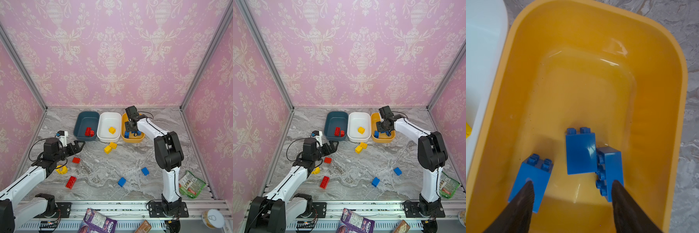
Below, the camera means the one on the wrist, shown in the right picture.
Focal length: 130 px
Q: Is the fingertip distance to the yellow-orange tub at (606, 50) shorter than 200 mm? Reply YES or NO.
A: YES.
